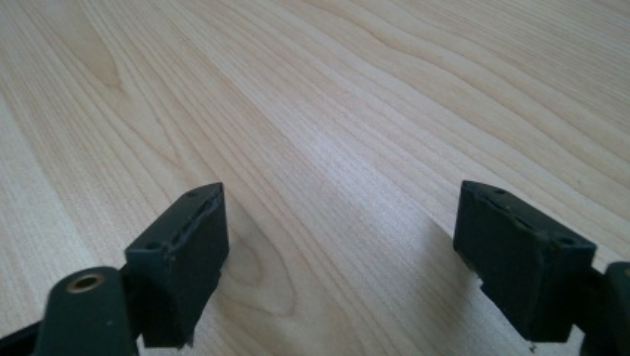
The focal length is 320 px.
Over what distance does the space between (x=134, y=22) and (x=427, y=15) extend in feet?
0.48

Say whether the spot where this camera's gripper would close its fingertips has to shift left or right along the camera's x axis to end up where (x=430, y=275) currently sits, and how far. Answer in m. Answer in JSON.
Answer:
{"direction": "right", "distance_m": 0.027}

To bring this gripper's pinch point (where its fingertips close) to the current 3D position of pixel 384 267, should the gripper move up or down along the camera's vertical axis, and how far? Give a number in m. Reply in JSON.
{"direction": "down", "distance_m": 0.022}

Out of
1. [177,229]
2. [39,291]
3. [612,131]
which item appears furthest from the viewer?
[612,131]

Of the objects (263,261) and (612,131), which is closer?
(263,261)

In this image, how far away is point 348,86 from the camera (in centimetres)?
13.9

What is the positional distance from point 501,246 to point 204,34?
0.15m

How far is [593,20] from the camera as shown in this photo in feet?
0.53

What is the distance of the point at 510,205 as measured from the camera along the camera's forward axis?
0.240 feet

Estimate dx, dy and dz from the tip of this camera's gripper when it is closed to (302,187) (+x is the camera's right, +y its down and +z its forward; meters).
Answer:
(-0.013, -0.003, 0.002)

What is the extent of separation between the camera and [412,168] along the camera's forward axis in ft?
0.39

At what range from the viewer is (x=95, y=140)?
0.12m

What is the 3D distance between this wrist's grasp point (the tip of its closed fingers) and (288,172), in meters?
0.02

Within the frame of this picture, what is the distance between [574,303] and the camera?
6.1 cm

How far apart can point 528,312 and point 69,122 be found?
0.534 feet

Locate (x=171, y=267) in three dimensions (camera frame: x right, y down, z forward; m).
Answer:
(-0.026, 0.016, 0.059)

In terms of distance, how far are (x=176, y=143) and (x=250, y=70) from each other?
47 millimetres

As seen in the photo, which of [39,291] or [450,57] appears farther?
[450,57]

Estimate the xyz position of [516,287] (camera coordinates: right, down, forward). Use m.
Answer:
(0.042, 0.023, 0.067)

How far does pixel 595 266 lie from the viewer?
0.332ft

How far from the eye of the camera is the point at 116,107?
0.13 metres

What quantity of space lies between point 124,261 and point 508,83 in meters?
0.16

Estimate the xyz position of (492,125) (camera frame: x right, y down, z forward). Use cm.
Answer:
(7.1, -2.1, 12.9)

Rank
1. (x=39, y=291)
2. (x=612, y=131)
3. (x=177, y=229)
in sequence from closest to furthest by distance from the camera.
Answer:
(x=177, y=229) < (x=39, y=291) < (x=612, y=131)

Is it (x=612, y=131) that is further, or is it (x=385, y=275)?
(x=612, y=131)

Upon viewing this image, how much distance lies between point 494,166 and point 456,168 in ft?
0.05

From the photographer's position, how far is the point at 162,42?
15.3cm
